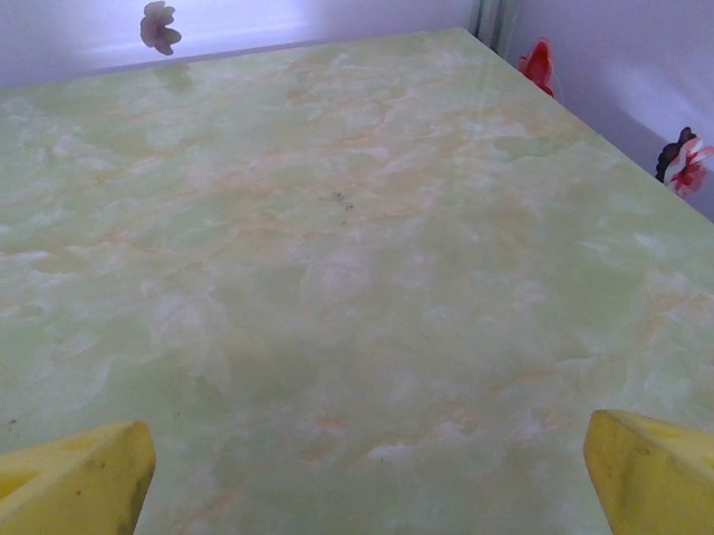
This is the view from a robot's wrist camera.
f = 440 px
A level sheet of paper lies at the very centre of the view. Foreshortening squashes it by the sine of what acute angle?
About 48 deg
